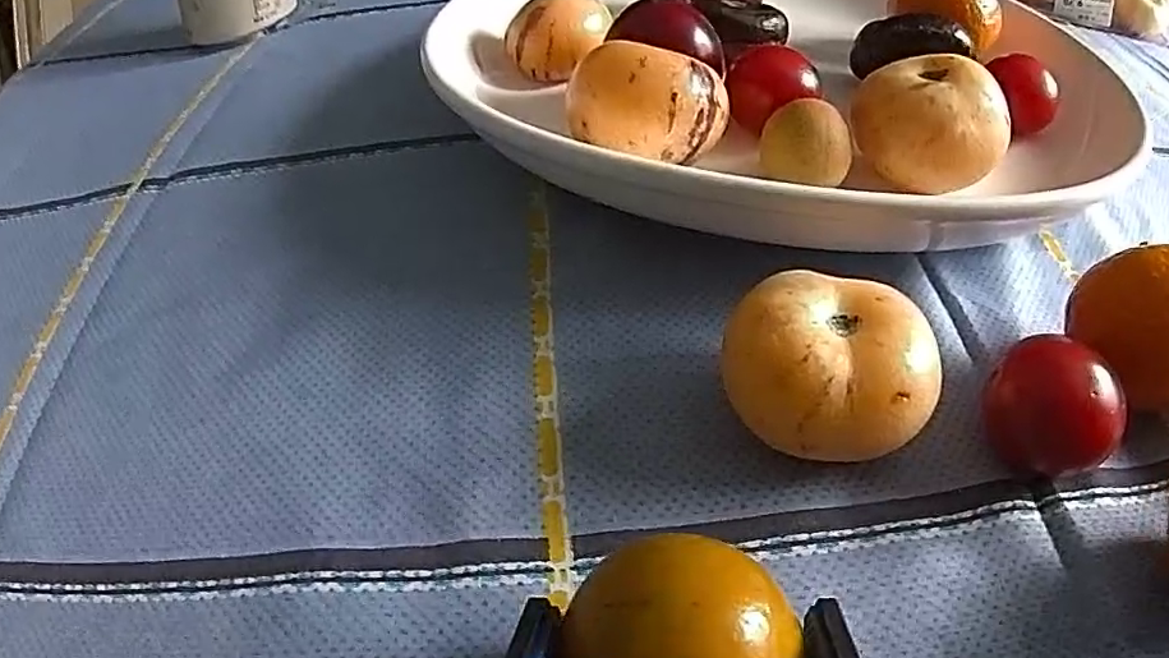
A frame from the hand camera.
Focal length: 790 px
Which has fewer pixel columns between it and the image's left edge: the red fruit at [1053, 408] or the pale apple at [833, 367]? the pale apple
Knock the red fruit at [1053, 408] into the pale apple: which way does the pale apple go on camera, right or left? left
